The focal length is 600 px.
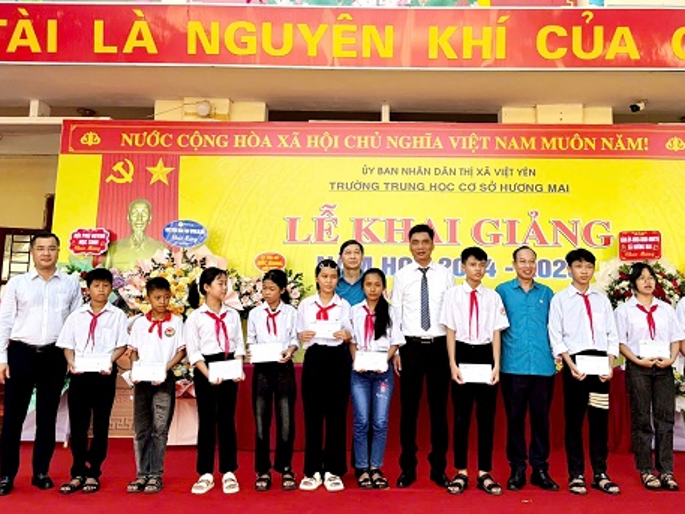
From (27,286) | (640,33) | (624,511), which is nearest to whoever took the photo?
(624,511)

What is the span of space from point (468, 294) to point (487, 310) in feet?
0.44

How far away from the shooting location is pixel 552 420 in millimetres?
4196

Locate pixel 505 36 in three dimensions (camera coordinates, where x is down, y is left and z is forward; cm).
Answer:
(-176, -130, 474)

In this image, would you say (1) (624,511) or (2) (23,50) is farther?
(2) (23,50)

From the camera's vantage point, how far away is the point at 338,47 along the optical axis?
15.9ft

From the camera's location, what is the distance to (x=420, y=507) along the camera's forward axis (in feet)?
9.47

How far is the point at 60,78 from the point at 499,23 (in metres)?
3.70

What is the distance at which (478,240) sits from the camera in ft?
16.9

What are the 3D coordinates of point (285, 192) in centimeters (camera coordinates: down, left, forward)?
(-56, 49, 532)

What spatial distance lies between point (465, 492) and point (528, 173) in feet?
9.93

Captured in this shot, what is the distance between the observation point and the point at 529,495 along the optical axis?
3045mm

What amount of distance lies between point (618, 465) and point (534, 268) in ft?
5.19

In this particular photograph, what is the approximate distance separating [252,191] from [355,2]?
72.4 inches

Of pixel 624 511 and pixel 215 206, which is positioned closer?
pixel 624 511

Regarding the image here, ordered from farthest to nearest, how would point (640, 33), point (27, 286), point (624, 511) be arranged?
point (640, 33) → point (27, 286) → point (624, 511)

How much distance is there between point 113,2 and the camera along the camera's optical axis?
4964 mm

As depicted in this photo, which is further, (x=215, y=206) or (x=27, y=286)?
(x=215, y=206)

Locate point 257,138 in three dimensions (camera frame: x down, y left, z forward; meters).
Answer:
(-1.05, 0.75, 5.39)

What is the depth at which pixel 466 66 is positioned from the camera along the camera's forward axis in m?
4.76

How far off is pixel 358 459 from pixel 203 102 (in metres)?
3.65

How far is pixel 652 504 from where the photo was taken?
2.91 meters

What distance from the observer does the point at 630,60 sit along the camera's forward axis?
4.66m
